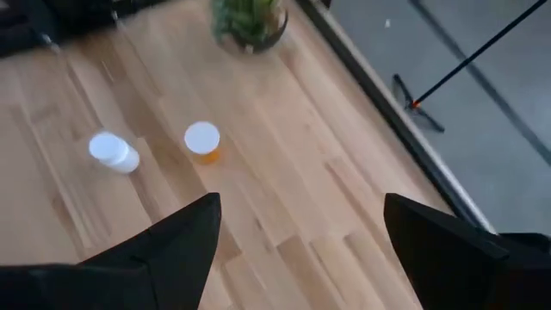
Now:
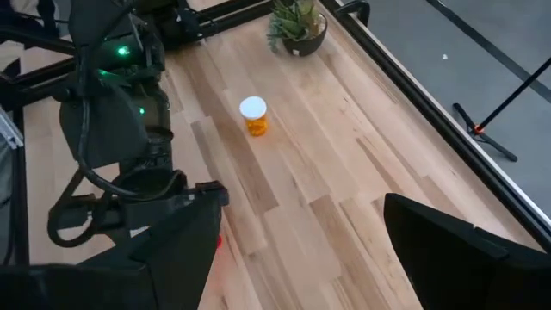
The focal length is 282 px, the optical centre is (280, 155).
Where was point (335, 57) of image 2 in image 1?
[295, 54]
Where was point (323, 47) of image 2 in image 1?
[281, 41]
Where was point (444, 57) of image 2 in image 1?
[387, 24]
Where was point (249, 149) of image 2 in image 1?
[200, 183]
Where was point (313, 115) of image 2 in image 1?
[274, 133]
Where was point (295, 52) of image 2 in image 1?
[249, 47]
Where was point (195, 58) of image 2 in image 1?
[111, 46]
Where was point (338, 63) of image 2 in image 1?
[300, 63]
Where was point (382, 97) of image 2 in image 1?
[350, 109]
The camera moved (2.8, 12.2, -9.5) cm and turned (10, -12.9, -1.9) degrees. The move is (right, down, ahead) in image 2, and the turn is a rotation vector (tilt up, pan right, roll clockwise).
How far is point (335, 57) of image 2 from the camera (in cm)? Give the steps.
Same point in image 1: (295, 54)
Lens distortion: small
Without the rotation = (295, 54) rotated by (-10, 12.9, 1.9) degrees = (361, 106)
Parallax in y = 106 - 57 = 49 px
Pixels from centre = 106 - 155 = -49 px
Depth = (focal length * move down - pixels from centre * move ahead) / parallax = (282 * 12.2 - (-49) * (-9.5)) / 49 = (3440.4 - 465.5) / 49 = 2974.9 / 49 = 60.7 cm
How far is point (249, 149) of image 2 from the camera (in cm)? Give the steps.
Same point in image 1: (200, 183)
Lens distortion: small
Without the rotation = (200, 183) rotated by (-10, 12.9, 1.9) degrees = (263, 231)
Parallax in y = 231 - 149 = 82 px
Pixels from centre = 231 - 155 = 76 px
Depth = (focal length * move down - pixels from centre * move ahead) / parallax = (282 * 12.2 - 76 * (-9.5)) / 82 = (3440.4 - (-722)) / 82 = 4162.4 / 82 = 50.8 cm
